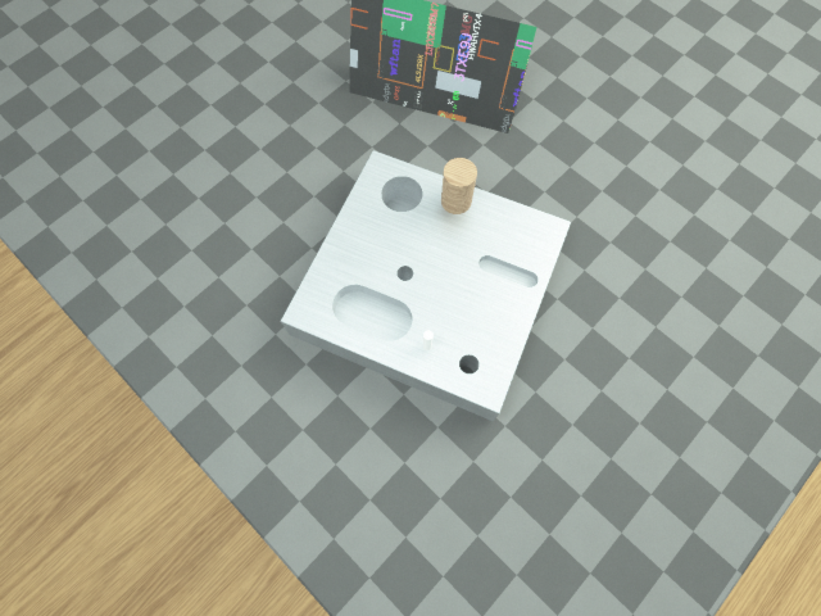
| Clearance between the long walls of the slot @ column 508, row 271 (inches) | 0.5 in |
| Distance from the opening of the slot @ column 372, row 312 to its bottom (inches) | 0.5 in |
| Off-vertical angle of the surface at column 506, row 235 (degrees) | 90° |
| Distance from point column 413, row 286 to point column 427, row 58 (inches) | 8.2 in |
